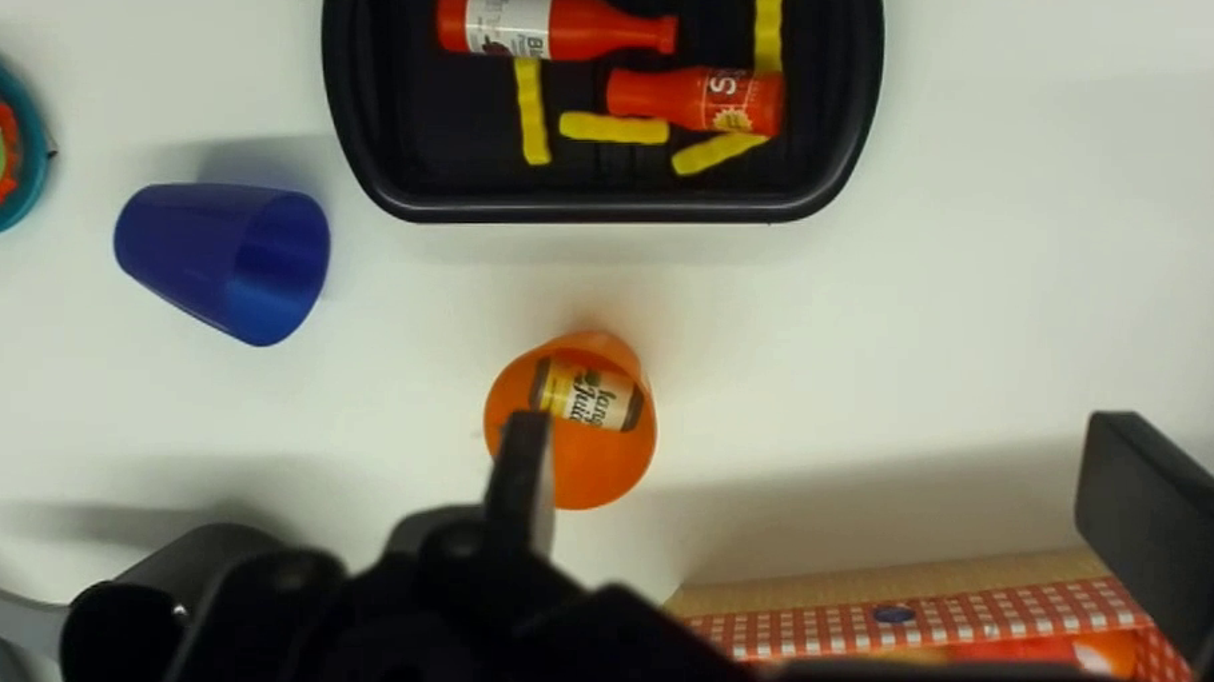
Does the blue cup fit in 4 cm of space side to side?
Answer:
nope
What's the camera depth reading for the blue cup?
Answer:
about 44 cm
